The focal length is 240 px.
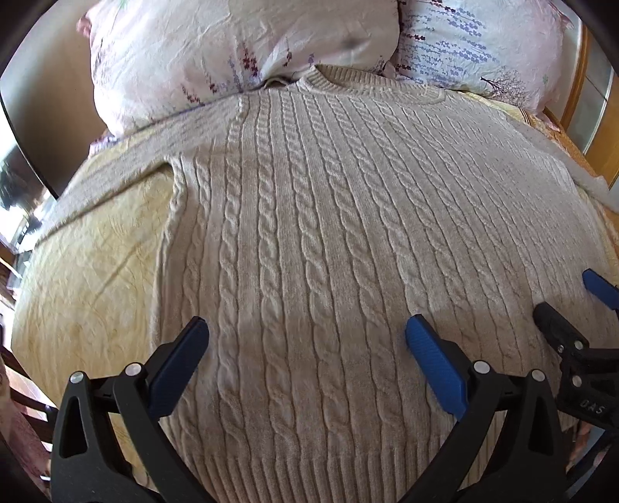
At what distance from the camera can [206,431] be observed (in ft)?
0.29

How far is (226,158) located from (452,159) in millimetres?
205

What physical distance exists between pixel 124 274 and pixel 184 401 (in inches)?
4.37

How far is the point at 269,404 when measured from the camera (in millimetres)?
97

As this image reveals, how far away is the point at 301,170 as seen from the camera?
0.594 ft

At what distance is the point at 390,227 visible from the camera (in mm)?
143

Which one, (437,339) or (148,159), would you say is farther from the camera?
(148,159)

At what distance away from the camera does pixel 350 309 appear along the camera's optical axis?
118mm

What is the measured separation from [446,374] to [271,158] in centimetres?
19.3

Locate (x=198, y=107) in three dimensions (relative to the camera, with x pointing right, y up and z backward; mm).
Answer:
(-176, 232, -300)

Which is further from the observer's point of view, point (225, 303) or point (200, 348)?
point (225, 303)

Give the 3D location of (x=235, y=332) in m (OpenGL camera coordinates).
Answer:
(-0.039, -0.043, -0.117)

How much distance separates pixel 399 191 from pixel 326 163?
0.06 meters

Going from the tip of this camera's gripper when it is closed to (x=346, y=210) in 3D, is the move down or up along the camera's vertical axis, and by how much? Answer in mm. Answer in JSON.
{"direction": "up", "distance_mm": 62}

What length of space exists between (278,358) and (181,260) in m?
0.09

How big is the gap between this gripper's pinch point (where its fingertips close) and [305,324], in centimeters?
1.4

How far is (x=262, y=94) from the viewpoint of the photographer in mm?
280

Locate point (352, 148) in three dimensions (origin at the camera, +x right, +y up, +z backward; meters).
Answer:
(0.039, 0.091, -0.192)

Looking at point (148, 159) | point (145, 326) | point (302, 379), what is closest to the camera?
point (302, 379)

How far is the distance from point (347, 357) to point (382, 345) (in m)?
0.02

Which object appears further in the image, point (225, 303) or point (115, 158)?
point (115, 158)

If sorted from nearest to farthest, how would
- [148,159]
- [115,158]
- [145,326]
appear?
[145,326] < [148,159] < [115,158]

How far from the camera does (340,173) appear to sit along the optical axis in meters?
0.17

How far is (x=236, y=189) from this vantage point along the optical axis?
0.17 m

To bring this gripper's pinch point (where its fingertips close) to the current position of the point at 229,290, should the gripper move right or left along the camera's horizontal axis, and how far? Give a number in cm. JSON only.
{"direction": "left", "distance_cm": 4.5}

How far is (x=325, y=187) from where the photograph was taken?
0.17 m

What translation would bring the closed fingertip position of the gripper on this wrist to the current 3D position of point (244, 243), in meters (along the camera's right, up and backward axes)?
(-0.040, 0.040, -0.016)
